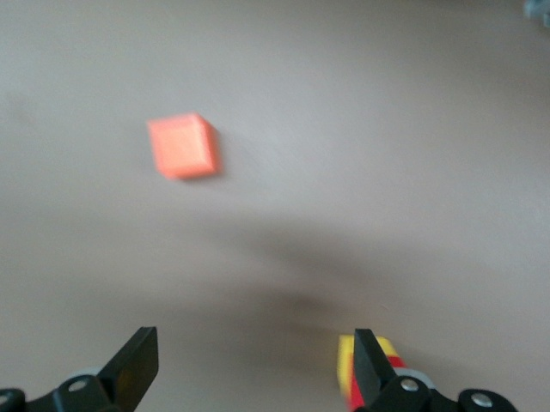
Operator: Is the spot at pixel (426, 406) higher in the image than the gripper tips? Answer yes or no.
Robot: No
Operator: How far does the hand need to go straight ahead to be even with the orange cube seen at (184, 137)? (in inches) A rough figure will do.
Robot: 6 in
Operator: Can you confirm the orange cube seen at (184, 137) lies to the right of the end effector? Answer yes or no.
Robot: No
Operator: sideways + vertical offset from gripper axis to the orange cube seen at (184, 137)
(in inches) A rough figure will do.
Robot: Left by 3 in and up by 5 in
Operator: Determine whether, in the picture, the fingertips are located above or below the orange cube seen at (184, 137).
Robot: Below
